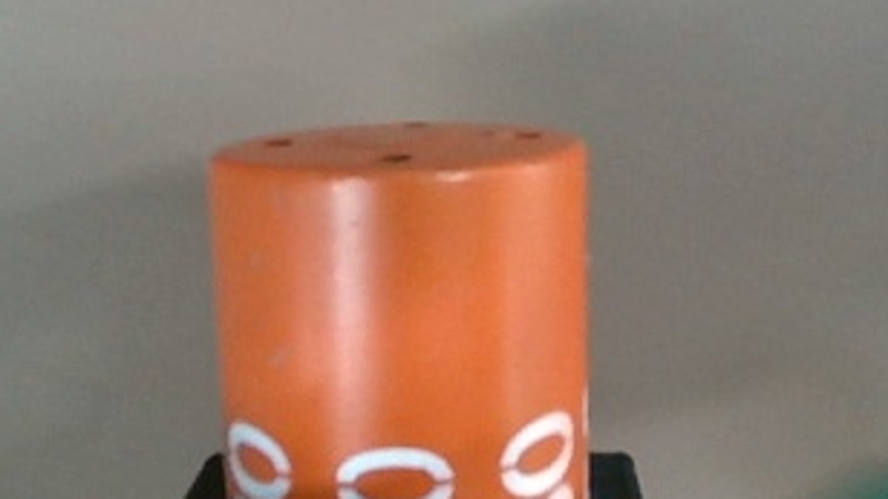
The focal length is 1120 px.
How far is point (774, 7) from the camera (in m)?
0.211
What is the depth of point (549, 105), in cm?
20.8
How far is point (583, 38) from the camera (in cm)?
20.7
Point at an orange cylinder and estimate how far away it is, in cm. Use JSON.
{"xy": [396, 263], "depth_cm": 10.9}
